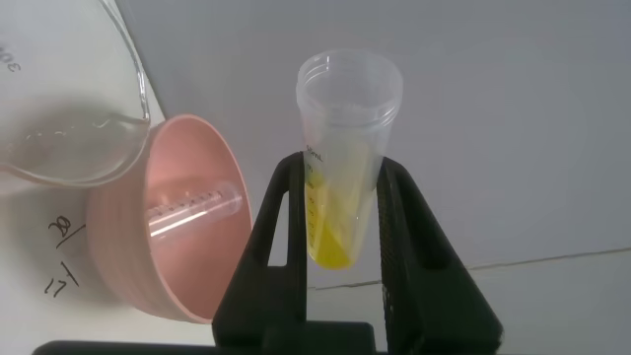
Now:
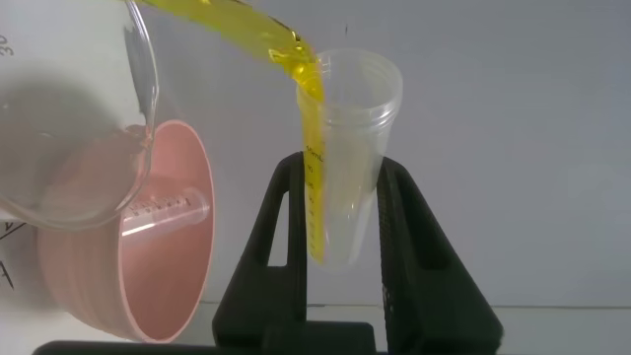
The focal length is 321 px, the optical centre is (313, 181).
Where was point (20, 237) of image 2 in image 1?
[75, 240]
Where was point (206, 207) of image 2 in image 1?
[239, 197]
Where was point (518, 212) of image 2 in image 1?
[575, 145]
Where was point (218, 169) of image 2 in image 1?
[246, 160]
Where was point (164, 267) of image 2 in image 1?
[210, 258]
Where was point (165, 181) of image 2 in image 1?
[196, 178]
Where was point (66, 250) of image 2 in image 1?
[108, 243]
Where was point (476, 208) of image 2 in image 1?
[524, 150]
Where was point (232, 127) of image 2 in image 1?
[250, 117]
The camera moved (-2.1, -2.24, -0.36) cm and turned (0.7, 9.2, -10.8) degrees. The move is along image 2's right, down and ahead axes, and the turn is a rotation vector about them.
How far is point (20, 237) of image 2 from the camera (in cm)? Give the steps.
Match in image 1: (75, 240)
Lens distortion: small
With the camera's turn undone = (75, 240) rotated by (-0.7, -9.2, 10.8) degrees = (-26, 195)
Shift in x = -26 - 20 = -46 px
Pixels from centre = -26 - 313 = -339 px
Depth = (focal length × move right - pixels from centre × move ahead) / shift = (321 × (-2.1) - (-339) × (-0.36)) / (-46) = (-674.1 - 122.04) / (-46) = -796.14 / (-46) = 17.3 cm
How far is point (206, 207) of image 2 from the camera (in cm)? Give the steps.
Match in image 1: (239, 197)
Lens distortion: small
With the camera's turn undone = (239, 197) rotated by (-0.7, -9.2, 10.8) degrees = (180, 182)
Shift in x = 180 - 206 = -26 px
Pixels from centre = 180 - 313 = -133 px
Depth = (focal length × move right - pixels from centre × move ahead) / shift = (321 × (-2.1) - (-133) × (-0.36)) / (-26) = (-674.1 - 47.88) / (-26) = -721.98 / (-26) = 27.8 cm
